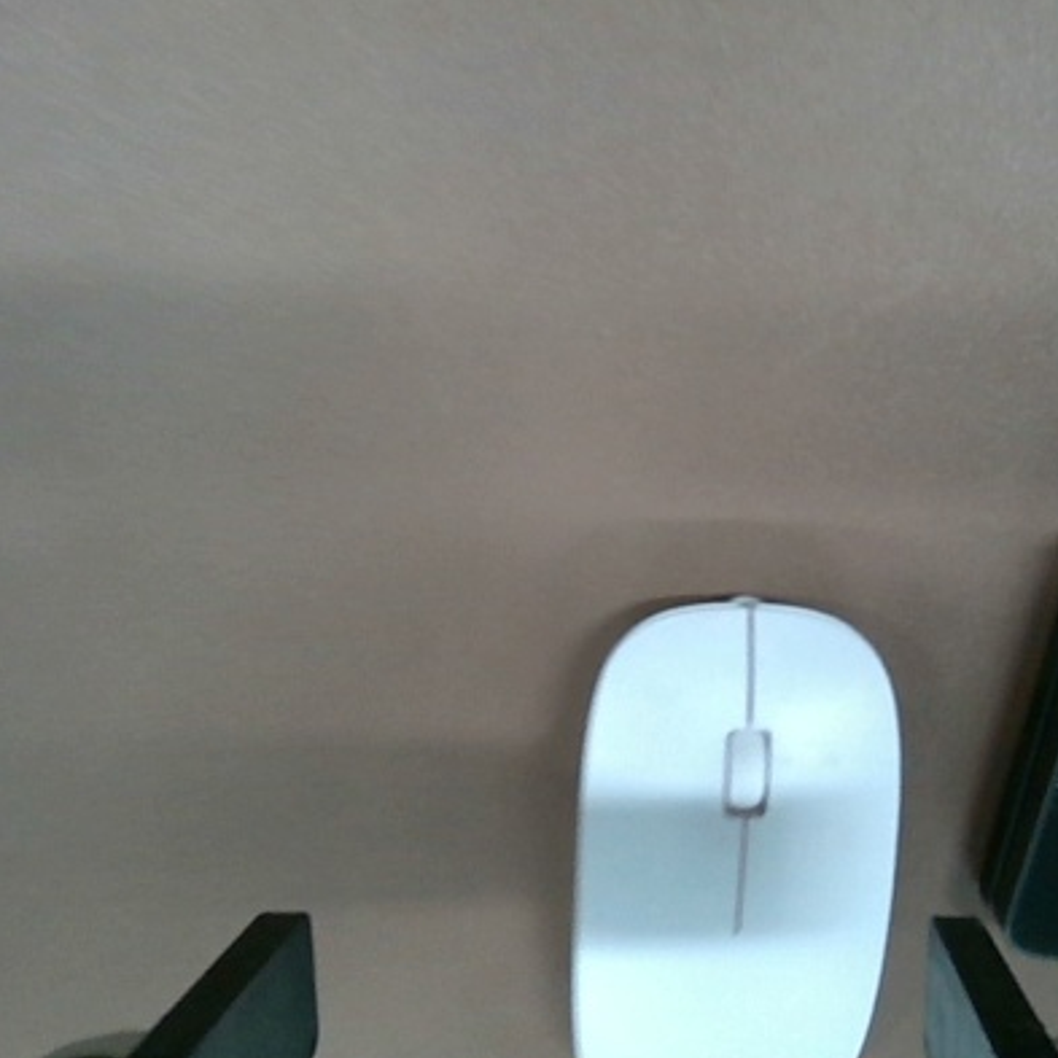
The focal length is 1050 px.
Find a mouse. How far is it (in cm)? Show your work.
Position in the image: (741, 736)
Edge pixels: (576, 850), (894, 864)
Size in pixels = sqrt((894 - 576)^2 + (864 - 850)^2) = 318 px
True size: about 5.6 cm
Depth = focal length * true size / size in pixels = 1050 * 5.6 / 318 = 18.5 cm
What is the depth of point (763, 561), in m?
0.187
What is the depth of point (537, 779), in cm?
19.8
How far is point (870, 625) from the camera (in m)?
0.192
